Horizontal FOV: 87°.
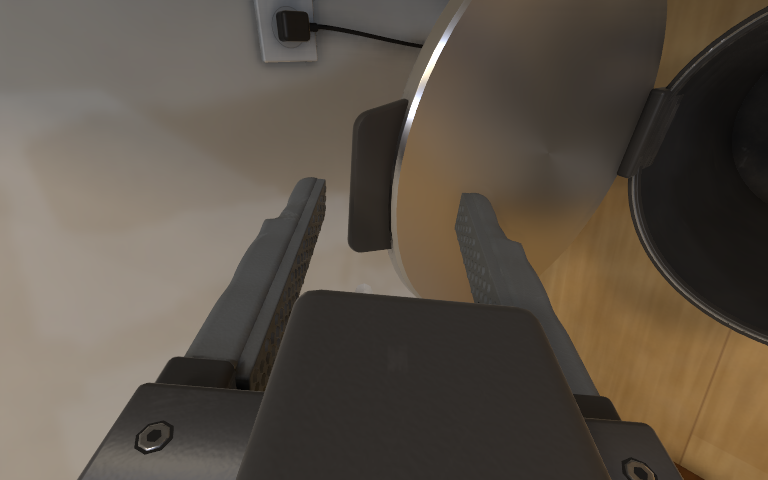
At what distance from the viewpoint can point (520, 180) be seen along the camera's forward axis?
0.253 metres

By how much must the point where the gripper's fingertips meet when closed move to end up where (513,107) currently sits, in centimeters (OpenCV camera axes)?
(6.6, -5.6, 4.7)

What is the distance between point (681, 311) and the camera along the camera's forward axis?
2.154 feet

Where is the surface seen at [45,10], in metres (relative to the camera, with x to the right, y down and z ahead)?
(-0.330, -0.224, 0.393)

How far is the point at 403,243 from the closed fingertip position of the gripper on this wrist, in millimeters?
49

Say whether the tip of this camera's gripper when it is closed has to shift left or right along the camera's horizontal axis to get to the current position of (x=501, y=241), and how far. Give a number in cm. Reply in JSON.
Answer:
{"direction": "right", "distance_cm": 3.4}

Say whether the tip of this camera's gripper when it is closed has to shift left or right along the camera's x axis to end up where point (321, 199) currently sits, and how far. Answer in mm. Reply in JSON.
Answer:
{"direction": "left", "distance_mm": 27}

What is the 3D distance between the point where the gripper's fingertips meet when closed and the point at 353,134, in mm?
34

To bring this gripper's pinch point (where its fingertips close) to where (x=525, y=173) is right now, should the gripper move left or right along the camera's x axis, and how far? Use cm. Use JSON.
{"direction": "right", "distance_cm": 8.5}

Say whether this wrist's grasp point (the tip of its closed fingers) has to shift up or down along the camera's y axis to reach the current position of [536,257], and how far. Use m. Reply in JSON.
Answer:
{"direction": "down", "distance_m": 0.029}

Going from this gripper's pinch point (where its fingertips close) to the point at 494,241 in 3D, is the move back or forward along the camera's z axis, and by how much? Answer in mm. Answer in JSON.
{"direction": "back", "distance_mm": 38}

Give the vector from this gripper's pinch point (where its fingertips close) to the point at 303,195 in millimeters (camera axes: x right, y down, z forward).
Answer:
(-33, -1, -22)

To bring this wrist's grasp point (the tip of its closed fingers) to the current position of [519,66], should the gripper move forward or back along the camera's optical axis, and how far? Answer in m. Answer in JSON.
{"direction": "forward", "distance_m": 0.034}

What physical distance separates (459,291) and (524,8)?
0.167 meters

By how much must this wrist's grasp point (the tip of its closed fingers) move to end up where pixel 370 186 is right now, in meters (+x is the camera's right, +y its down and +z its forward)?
(-0.010, -0.010, 0.018)

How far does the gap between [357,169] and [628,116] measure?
23.9 cm

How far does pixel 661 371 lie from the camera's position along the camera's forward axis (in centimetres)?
70.8

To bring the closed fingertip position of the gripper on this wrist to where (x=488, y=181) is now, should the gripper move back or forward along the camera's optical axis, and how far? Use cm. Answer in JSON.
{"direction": "forward", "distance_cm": 6.5}

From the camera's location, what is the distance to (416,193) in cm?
20.1
